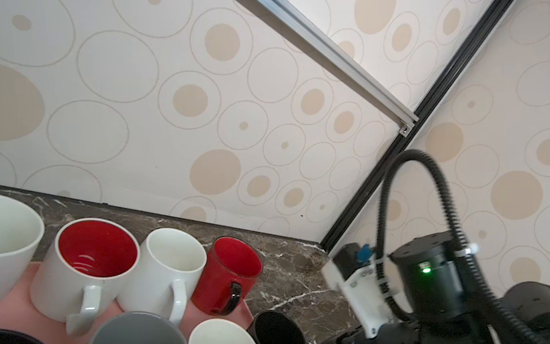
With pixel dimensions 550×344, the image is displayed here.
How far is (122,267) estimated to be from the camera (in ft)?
1.484

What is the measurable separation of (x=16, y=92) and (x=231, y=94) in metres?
0.295

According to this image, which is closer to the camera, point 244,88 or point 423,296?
point 423,296

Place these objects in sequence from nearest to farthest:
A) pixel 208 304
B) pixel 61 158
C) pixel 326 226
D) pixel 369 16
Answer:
1. pixel 208 304
2. pixel 61 158
3. pixel 369 16
4. pixel 326 226

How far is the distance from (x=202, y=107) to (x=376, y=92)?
37.8 cm

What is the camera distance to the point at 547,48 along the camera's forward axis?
0.660 meters

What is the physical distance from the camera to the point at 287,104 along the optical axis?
70.5cm

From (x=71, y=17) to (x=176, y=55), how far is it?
0.434ft

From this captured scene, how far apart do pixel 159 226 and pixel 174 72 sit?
0.254 meters

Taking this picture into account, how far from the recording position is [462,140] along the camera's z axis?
76.8 cm

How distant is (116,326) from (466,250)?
1.031ft

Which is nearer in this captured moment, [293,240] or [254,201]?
[254,201]

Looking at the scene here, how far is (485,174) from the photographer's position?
0.704 meters

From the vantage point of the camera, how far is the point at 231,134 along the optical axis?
694 mm

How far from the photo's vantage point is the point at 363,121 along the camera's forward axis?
0.816 meters

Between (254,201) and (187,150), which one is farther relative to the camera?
(254,201)

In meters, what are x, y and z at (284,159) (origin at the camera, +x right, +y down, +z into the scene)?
(0.027, -0.027, 0.781)

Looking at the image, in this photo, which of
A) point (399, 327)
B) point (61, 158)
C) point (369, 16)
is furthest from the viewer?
point (369, 16)

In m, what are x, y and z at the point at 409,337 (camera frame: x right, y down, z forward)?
(0.125, 0.145, 0.283)

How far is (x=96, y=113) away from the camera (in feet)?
1.916

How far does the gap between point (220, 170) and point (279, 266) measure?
23.5 centimetres

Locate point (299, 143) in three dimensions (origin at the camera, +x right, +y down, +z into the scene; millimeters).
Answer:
(63, -61, 774)

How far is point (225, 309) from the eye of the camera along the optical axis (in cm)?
48.2
